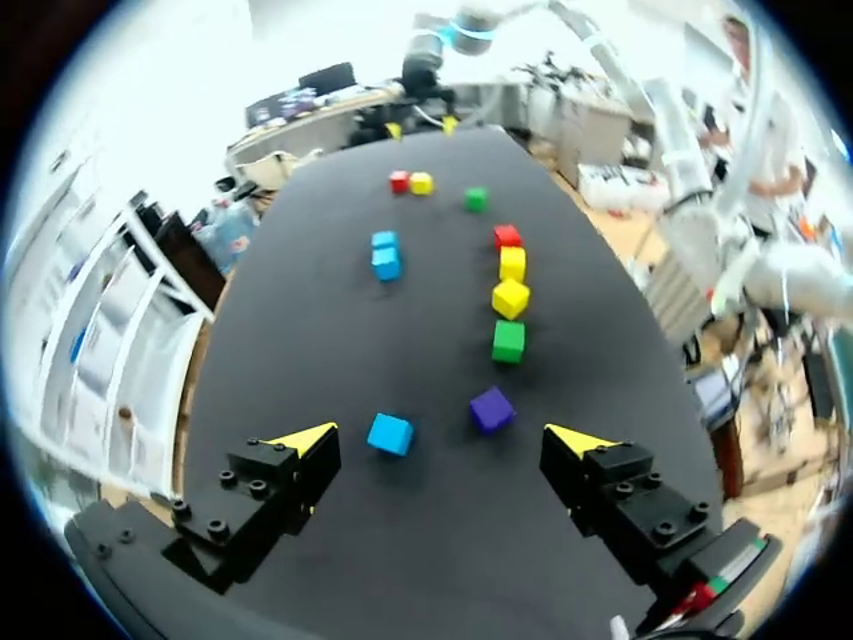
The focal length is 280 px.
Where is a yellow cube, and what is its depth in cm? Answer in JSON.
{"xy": [511, 296], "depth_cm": 30.5}
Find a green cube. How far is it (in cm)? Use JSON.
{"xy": [508, 347], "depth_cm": 27.0}
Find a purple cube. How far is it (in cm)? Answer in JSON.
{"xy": [493, 412], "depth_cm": 23.5}
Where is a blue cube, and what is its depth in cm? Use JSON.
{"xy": [389, 434], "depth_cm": 23.3}
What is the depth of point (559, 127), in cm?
192.7
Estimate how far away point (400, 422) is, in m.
0.24
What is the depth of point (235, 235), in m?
1.61
